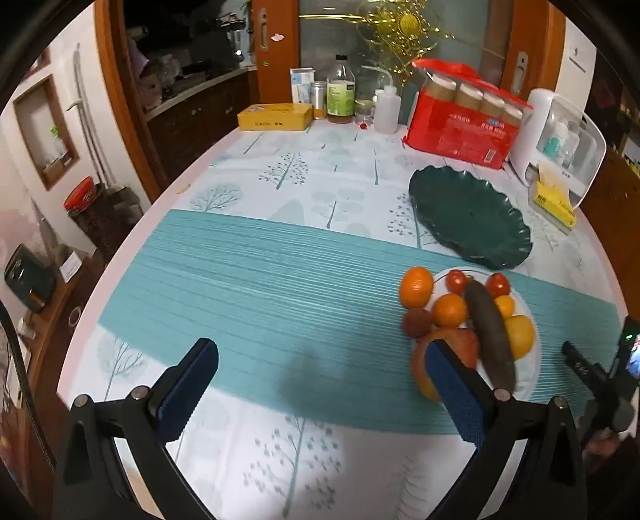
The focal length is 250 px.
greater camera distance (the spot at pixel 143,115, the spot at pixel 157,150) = The spot at pixel 157,150
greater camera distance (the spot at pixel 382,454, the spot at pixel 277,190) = The spot at pixel 277,190
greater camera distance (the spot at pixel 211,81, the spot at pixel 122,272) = The spot at pixel 211,81
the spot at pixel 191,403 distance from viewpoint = 8.0cm
